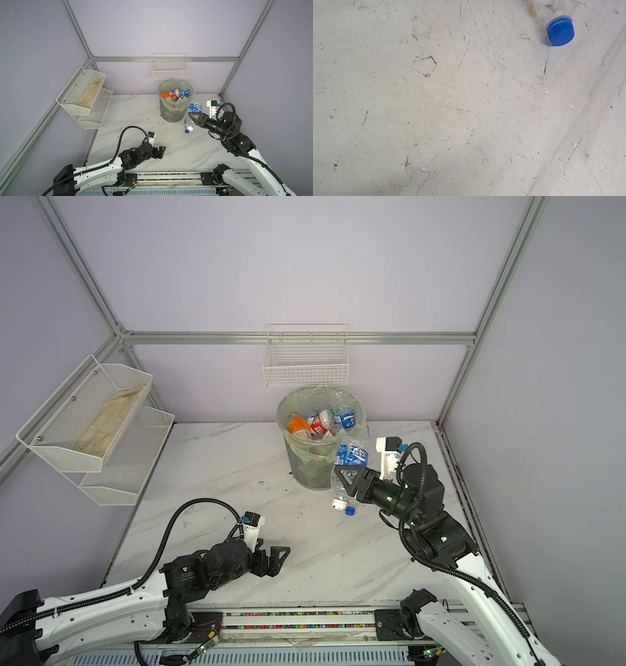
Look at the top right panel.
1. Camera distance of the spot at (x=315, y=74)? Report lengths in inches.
Approximately 8.2 in.
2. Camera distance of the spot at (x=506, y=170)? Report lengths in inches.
Approximately 8.9 in.
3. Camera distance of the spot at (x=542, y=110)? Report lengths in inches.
Approximately 10.8 in.
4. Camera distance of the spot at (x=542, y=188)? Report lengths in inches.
Approximately 9.1 in.
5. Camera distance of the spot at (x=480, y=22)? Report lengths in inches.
Approximately 11.7 in.
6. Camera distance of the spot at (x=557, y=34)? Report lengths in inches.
Approximately 11.8 in.
